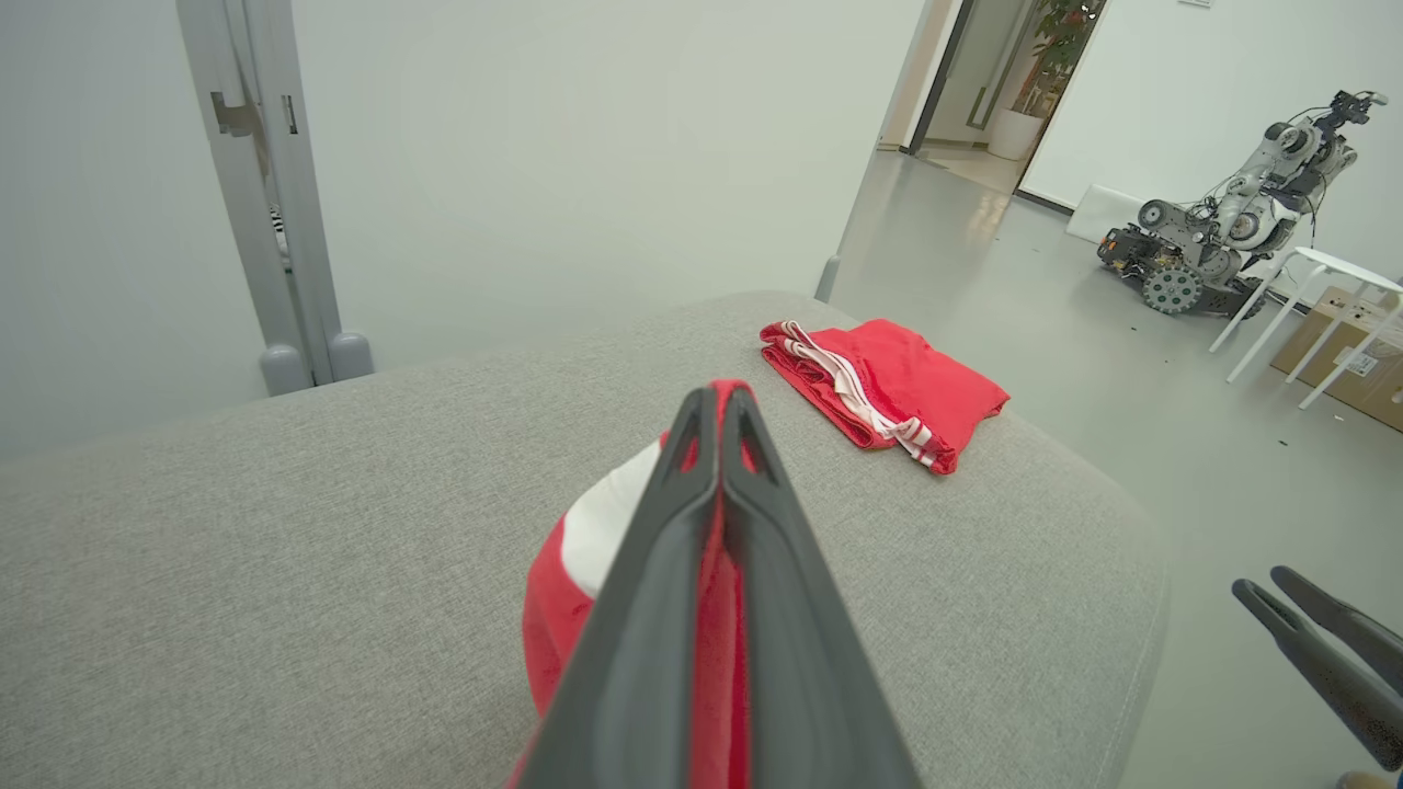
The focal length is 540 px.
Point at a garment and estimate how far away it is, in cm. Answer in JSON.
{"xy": [899, 396], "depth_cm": 46.7}
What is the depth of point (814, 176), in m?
1.027
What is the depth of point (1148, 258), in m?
2.377
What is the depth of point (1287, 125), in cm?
187.8
